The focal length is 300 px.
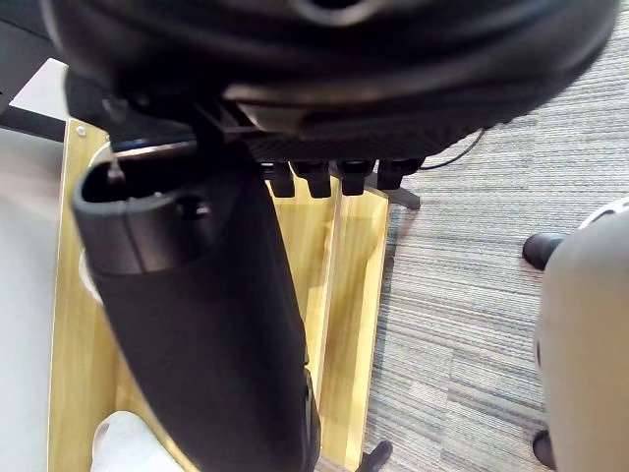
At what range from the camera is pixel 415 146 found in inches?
2.60

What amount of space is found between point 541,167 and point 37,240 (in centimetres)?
72.8

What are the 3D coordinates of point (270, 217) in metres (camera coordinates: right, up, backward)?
(-0.011, 0.005, -0.062)

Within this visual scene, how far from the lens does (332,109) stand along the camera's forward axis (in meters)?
0.046

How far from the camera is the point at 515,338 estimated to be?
1.671 feet

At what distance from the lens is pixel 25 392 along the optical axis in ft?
1.068

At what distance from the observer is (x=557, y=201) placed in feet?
1.588

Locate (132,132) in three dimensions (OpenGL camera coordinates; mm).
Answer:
(-31, 18, -48)

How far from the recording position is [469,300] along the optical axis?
55.3 cm

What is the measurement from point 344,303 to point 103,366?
385 mm

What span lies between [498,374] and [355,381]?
255 mm

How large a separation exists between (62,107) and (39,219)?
13.0 cm

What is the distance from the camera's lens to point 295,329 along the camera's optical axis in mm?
68

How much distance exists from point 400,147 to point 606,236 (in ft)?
0.490

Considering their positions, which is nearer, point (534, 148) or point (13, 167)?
point (13, 167)

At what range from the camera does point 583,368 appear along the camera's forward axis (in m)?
0.143

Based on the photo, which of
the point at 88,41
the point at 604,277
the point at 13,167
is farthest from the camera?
the point at 13,167

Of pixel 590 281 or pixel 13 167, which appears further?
pixel 13 167

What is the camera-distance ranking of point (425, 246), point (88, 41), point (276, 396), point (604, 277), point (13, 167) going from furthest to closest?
point (425, 246) > point (13, 167) > point (604, 277) > point (276, 396) > point (88, 41)

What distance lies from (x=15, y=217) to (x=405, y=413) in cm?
69.9

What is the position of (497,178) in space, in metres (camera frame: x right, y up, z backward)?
(0.317, 0.111, -0.535)

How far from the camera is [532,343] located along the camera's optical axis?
0.497 meters

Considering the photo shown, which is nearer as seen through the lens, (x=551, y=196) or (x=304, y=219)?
(x=304, y=219)
